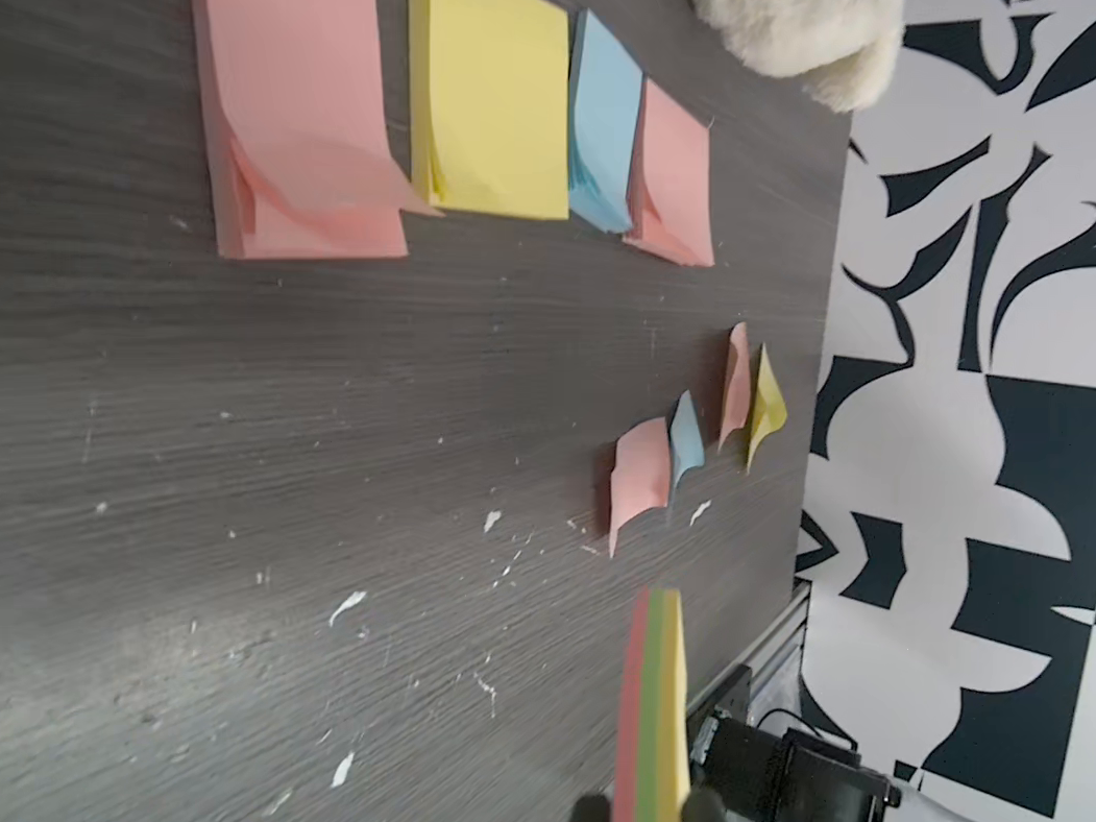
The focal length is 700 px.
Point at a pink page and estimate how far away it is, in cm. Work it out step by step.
Pixel: (312, 190)
Edge pixels: (202, 94), (381, 75)
Apparent size = sqrt((381 - 202)**2 + (94 - 75)**2) = 180 px
Actual size ~ 5.2 cm
Depth = focal length * actual size / apparent size = 700 * 5.2 / 180 = 20.2 cm
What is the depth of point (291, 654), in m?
0.228
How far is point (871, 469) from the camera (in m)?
0.802
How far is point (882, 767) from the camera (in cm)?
83.2
